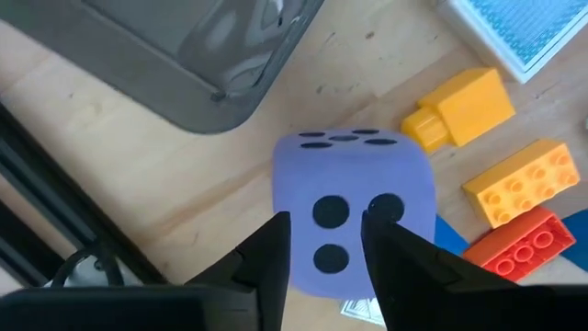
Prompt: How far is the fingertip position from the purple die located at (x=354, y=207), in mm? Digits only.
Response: 26

